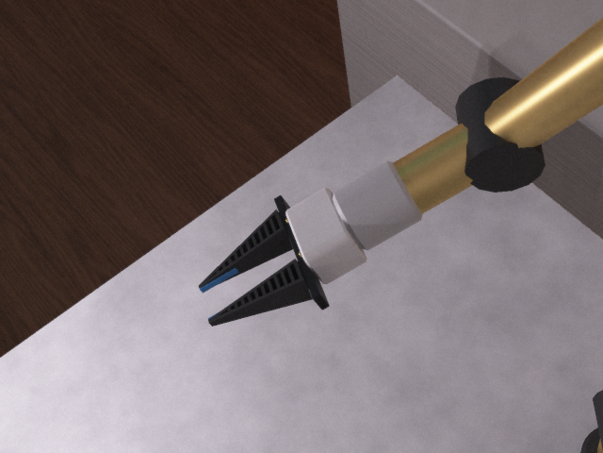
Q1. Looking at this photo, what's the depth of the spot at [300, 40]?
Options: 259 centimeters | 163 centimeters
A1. 259 centimeters

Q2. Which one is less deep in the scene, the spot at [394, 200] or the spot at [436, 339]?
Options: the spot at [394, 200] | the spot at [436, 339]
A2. the spot at [394, 200]

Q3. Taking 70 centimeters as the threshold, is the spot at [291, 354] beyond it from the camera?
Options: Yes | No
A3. Yes

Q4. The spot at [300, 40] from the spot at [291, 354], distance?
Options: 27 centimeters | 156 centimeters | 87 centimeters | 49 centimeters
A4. 156 centimeters

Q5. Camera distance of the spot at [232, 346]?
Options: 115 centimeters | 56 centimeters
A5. 115 centimeters

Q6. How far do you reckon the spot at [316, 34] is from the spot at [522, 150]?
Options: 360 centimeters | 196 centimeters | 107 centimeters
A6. 196 centimeters

